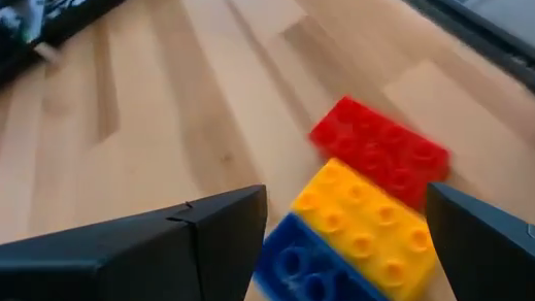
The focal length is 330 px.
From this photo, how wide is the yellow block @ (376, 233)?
About 3.0 cm
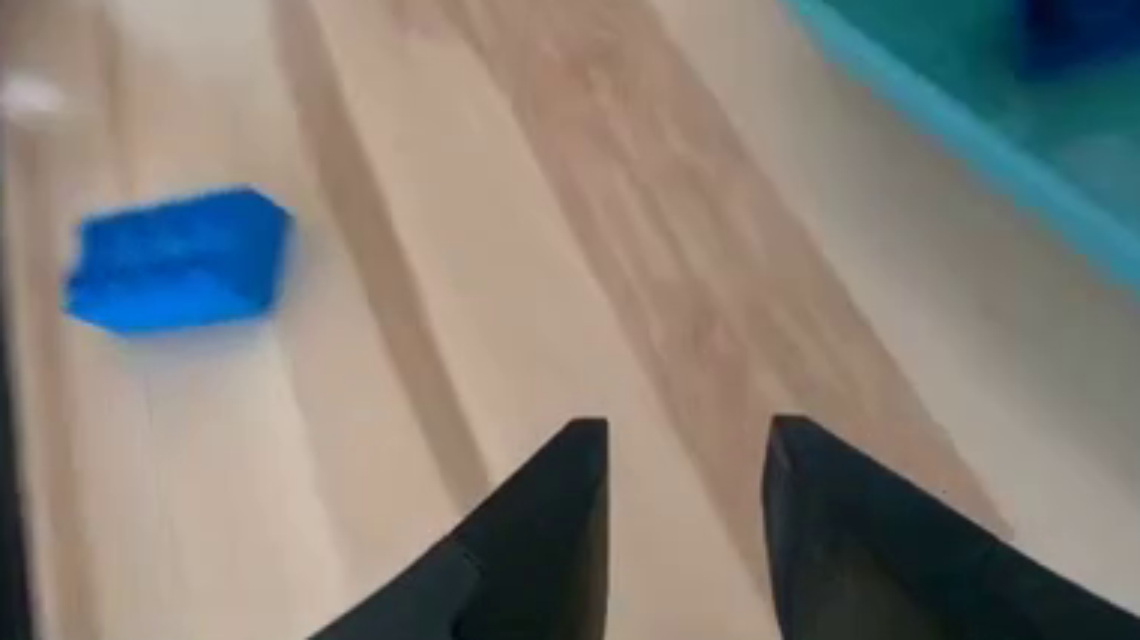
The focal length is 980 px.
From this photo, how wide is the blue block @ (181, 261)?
About 3.6 cm
